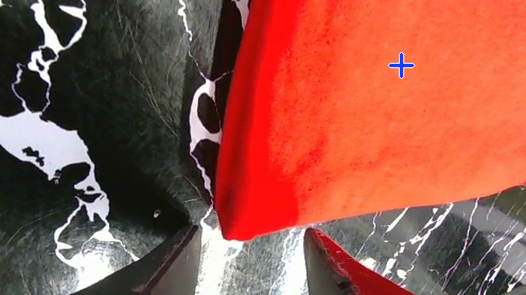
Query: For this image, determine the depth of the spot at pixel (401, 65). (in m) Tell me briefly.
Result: That's 0.141 m.
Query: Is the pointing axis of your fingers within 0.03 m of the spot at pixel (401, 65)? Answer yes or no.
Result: No
